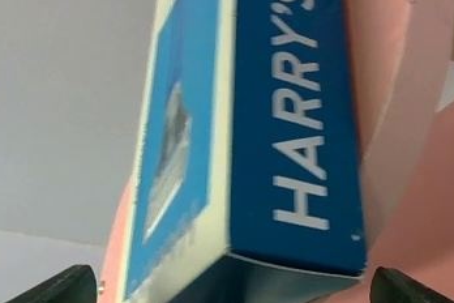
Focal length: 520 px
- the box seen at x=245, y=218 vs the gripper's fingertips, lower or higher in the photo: higher
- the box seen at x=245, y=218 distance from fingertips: 1.8 inches
